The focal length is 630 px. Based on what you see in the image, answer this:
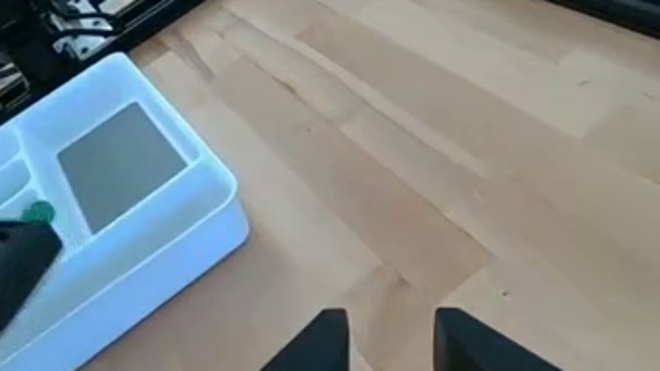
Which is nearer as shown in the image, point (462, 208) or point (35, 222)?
point (35, 222)

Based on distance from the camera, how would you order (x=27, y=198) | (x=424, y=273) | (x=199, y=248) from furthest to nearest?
(x=27, y=198)
(x=199, y=248)
(x=424, y=273)

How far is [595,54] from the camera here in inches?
17.32

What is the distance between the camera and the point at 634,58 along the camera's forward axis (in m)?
0.422

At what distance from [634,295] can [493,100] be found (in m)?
0.184

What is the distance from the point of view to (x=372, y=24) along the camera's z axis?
582mm

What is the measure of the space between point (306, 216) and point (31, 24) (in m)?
0.434

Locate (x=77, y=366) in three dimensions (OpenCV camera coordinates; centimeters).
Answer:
(-16.6, 11.9, 40.3)

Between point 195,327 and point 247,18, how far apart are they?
15.48 inches

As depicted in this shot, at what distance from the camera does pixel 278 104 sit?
0.545 meters

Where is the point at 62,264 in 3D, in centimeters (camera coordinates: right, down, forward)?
(-18.0, 5.3, 41.7)

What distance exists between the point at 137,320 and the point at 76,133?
0.282 meters

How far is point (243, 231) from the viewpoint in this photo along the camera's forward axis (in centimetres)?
42.0

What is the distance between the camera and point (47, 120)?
606 mm

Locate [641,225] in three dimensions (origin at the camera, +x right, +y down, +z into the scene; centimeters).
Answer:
(16.8, 2.2, 33.2)

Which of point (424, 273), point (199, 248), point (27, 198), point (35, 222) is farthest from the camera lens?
point (27, 198)

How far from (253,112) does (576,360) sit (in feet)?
1.155

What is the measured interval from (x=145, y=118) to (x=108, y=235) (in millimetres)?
199

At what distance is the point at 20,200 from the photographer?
510mm

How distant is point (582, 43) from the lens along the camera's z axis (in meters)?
0.453

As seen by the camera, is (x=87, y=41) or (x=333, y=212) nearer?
(x=333, y=212)

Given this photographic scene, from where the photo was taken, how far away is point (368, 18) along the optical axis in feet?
1.936

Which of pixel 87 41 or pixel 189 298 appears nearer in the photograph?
pixel 189 298
